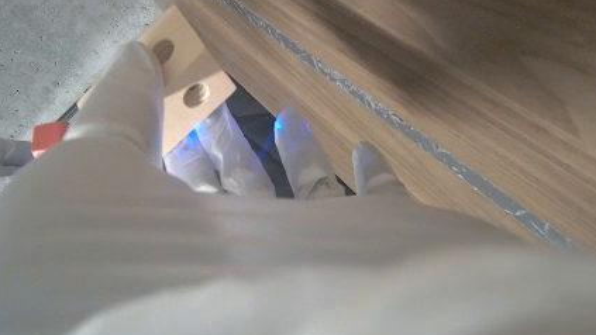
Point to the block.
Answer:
(186,61)

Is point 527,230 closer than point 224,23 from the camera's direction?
Yes

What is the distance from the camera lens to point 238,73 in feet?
1.842

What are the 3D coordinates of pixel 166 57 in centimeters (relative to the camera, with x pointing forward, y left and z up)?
(12.6, 5.4, 4.2)

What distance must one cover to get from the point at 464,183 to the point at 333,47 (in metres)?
0.130

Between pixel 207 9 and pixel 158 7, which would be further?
pixel 158 7

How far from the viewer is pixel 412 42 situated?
17.8 cm

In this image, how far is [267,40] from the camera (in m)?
0.339

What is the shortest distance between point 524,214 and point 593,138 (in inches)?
3.19

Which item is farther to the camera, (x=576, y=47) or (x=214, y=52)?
(x=214, y=52)

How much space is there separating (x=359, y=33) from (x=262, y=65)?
231 mm

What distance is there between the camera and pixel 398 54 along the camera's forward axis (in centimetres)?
19.4

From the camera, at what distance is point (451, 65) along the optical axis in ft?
0.552

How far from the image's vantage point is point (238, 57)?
482mm

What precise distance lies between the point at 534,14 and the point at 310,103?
260mm

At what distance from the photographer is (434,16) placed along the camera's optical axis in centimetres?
15.5

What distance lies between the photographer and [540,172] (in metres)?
0.173

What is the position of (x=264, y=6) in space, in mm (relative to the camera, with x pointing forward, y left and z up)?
(288, 32, 132)
